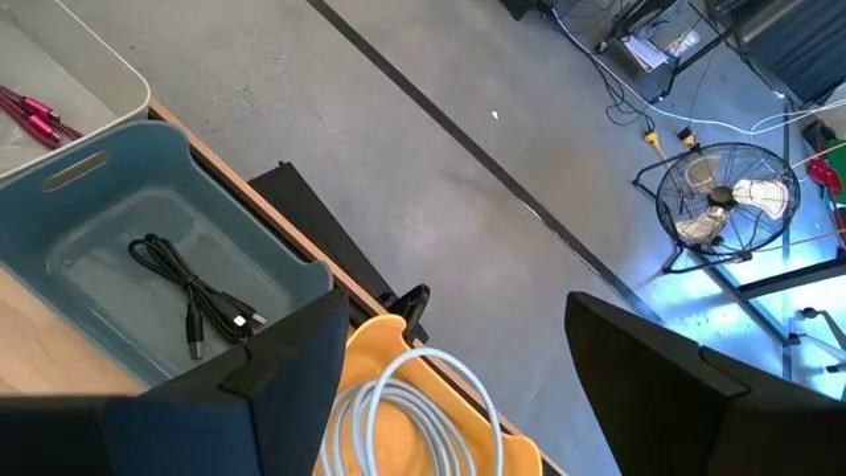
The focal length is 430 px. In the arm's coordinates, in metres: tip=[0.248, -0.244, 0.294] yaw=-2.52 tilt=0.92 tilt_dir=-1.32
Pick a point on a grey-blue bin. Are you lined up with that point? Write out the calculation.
Grey-blue bin: at (79, 173)
Where the gripper would land if lowered vertically: (274, 411)
Error right in the image ≈ -0.171 m
Error up in the image ≈ 0.149 m
Image right, in the arm's axes = (cos(yaw), sin(yaw)) = (cos(-2.52), sin(-2.52)) = (-0.813, -0.582)
Image up, in the arm's axes = (-sin(yaw), cos(yaw)) = (0.582, -0.813)
Move = error right × image right + error up × image up = -0.171 × (-0.813, -0.582) + 0.149 × (0.582, -0.813) = (0.226, -0.022) m
New position = tip + move = (0.248, -0.244) + (0.226, -0.022) = (0.474, -0.266) m
Length of the move = √(0.226² + (-0.022)²) = 0.227 m
Lined up (within 0.02 m)? 0.227 ≥ 0.02, so no
